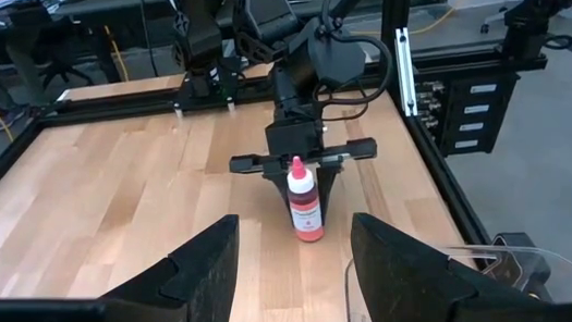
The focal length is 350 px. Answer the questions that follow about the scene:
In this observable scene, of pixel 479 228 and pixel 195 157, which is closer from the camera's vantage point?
pixel 479 228

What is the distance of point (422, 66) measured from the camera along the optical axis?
702mm

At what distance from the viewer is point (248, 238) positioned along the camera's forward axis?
444 mm

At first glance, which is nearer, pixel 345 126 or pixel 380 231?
pixel 380 231

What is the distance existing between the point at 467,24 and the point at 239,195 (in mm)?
3170

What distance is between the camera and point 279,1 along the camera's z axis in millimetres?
428

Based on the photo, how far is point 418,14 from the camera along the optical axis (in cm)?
329.8

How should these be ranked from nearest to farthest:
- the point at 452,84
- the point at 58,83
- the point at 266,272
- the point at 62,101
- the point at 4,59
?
1. the point at 266,272
2. the point at 452,84
3. the point at 62,101
4. the point at 4,59
5. the point at 58,83

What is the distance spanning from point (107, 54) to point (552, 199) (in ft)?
7.87

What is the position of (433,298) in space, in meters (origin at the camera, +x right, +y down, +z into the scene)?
(0.027, 0.025, 0.065)

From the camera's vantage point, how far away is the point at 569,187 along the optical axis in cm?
152.3

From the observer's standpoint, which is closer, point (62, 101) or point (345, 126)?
point (345, 126)

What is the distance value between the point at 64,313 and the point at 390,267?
6.8cm

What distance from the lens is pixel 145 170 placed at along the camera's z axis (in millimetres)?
576

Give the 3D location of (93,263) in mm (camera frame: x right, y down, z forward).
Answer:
(-249, 133, 435)

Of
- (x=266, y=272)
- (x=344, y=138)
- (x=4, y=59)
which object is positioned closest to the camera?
(x=266, y=272)

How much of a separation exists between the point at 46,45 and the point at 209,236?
3.41 metres

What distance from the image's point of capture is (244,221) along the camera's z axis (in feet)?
1.54

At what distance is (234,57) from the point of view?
726 mm

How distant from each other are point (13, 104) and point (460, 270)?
3178mm

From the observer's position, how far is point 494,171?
5.398 feet

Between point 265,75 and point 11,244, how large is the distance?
53.5 cm

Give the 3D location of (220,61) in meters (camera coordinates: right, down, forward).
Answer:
(-0.129, -0.195, 0.689)
